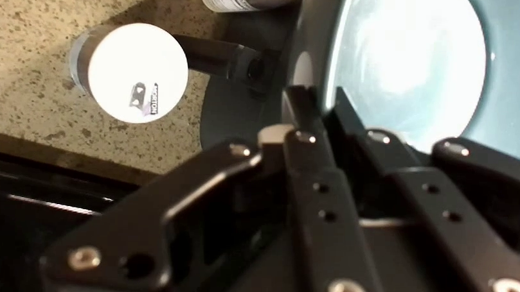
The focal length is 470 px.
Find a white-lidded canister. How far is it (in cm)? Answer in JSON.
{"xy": [129, 62], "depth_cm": 39.5}
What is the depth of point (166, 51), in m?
0.41
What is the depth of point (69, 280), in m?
0.08
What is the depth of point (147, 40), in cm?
39.9
